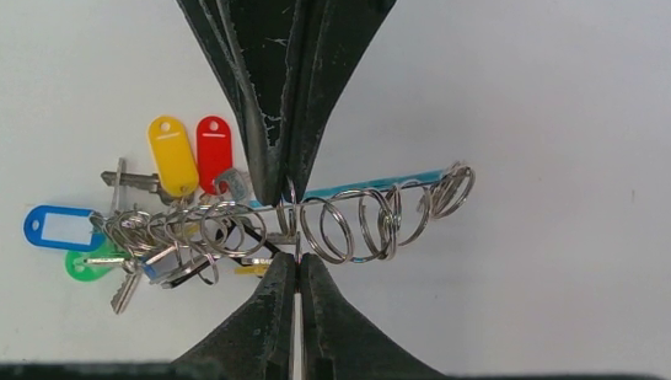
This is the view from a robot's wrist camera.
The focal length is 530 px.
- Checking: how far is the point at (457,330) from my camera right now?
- Approximately 38.7 cm.
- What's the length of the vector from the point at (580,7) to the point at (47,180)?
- Close to 46.4 cm.
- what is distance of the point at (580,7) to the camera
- 49.4 cm or so.
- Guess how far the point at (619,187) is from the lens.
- The depth is 48.4 cm.
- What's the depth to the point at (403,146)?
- Roughly 38.8 cm.
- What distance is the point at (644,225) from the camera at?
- The point at (644,225) sits about 49.1 cm away.
